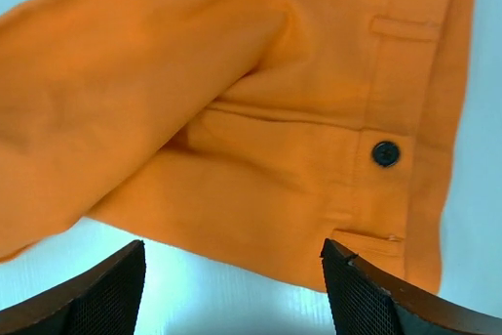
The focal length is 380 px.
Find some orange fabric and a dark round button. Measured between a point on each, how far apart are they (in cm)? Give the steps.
Orange fabric: pixel (203, 107), depth ≈ 32.5 cm
Dark round button: pixel (387, 152), depth ≈ 30.5 cm
Gap in the image plane ≈ 15.5 cm
Depth gap = 32.5 - 30.5 = 2.0 cm
Straight-line distance = sqrt(gap in the image plane^2 + depth gap^2) = sqrt(15.5^2 + 2.0^2) = 15.6 cm
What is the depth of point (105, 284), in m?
0.105
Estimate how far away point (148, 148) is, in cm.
32.0
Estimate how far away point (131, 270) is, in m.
0.130
